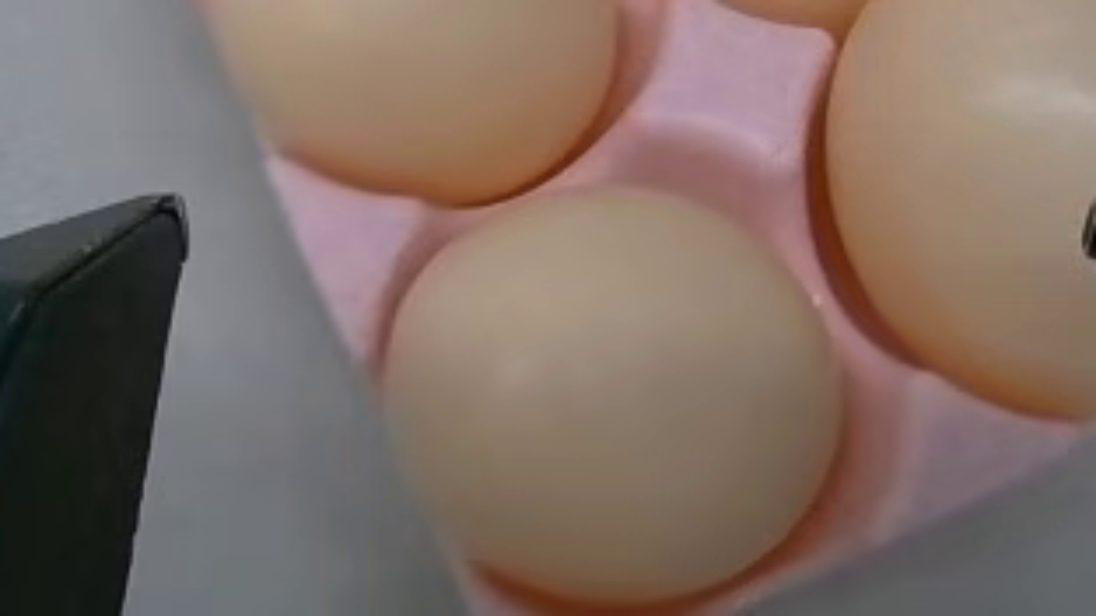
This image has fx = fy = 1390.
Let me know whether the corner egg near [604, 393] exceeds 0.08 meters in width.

No

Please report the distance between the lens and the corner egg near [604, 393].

121 millimeters

